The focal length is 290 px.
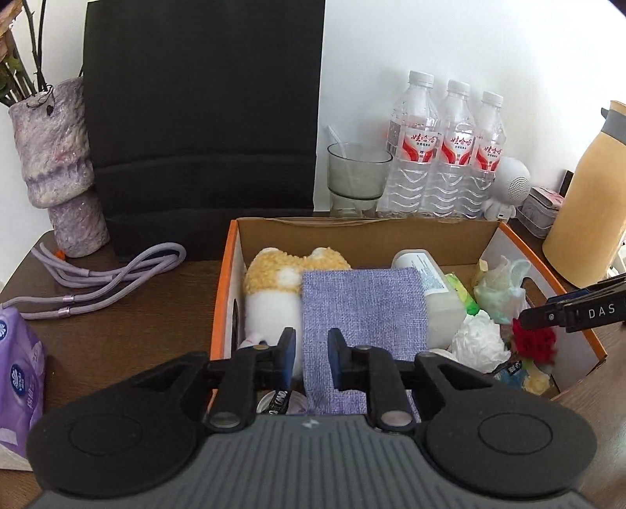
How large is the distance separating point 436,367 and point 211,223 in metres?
0.29

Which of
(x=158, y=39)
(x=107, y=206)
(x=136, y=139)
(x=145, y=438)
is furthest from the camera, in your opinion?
(x=107, y=206)

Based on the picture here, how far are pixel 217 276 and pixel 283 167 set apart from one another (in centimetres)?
14.1

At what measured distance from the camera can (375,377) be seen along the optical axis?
0.262 feet

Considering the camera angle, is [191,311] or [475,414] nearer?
[475,414]

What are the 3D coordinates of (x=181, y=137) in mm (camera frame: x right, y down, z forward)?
(-130, -125, 253)

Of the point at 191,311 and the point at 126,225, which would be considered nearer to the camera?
the point at 191,311

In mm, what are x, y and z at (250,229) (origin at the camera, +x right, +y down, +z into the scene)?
(-61, -33, 284)

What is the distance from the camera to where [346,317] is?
0.725 feet

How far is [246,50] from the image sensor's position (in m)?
0.21

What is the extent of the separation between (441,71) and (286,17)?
0.25 m

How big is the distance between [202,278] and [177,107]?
186mm

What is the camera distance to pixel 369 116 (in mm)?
367

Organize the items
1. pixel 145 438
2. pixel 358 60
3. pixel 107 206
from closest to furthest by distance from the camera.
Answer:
pixel 145 438, pixel 107 206, pixel 358 60

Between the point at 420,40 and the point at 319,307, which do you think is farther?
the point at 420,40

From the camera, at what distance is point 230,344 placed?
18.9cm

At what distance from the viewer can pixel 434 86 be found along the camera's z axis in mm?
333

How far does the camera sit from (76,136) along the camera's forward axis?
23.6 centimetres

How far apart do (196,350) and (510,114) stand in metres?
0.56

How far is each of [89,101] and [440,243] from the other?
0.43m

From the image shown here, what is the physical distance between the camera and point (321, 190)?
413 millimetres

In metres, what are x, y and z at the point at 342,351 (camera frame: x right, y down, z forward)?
(0.011, 0.033, 0.106)

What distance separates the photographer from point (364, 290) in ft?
0.76
